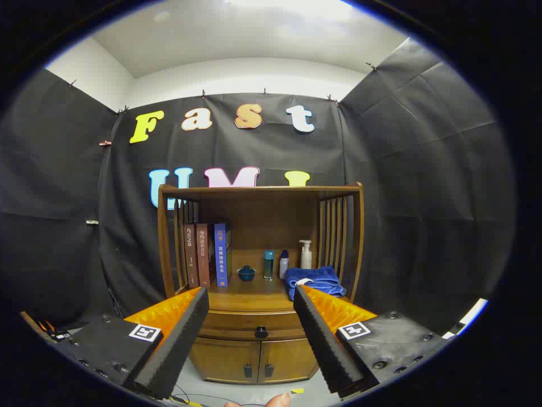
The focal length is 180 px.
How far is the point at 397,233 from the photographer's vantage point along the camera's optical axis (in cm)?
83.2

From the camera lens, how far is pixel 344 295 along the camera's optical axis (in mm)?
482

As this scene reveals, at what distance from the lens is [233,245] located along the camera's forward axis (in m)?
0.779

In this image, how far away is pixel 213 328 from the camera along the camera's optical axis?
0.398 meters

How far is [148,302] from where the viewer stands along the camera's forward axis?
3.175 feet

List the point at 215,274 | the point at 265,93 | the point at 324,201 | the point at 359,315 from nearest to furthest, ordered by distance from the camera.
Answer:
1. the point at 359,315
2. the point at 215,274
3. the point at 324,201
4. the point at 265,93

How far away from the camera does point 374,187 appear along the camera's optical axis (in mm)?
1039

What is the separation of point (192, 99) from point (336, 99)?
121.2 centimetres

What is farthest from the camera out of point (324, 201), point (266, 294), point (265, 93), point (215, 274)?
point (265, 93)

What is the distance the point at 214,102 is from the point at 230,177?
73.1 cm

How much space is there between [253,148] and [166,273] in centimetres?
100.5

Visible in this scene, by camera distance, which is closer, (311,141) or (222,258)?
(222,258)

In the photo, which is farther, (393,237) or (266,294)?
(393,237)

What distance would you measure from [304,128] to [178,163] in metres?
0.928

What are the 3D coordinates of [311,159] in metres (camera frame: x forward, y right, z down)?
(1.209, 0.279, -0.345)

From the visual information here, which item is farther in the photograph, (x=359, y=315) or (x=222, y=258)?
(x=222, y=258)

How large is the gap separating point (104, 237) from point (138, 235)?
310mm

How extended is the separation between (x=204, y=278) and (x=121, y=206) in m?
0.946

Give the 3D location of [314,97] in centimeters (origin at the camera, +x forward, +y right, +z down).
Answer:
(131.4, 40.3, -104.0)

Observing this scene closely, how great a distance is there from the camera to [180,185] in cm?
107.8

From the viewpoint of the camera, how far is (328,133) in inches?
49.37

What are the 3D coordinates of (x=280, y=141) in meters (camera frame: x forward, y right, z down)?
(1.200, 0.075, -0.483)

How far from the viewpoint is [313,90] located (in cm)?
134.7
